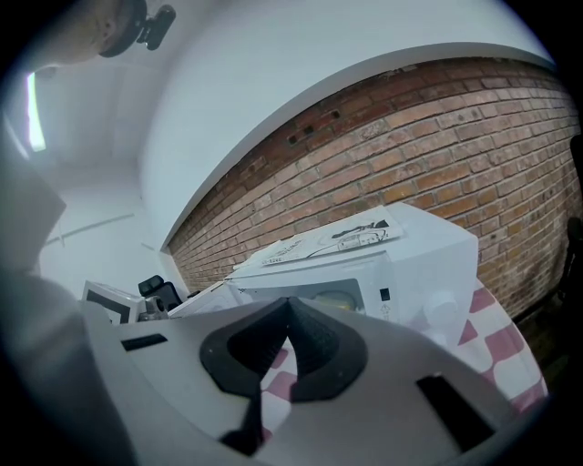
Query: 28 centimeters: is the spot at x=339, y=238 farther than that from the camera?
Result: Nope.
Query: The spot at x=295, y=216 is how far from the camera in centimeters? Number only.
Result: 59.3
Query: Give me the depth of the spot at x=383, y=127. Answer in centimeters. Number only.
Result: 34.9
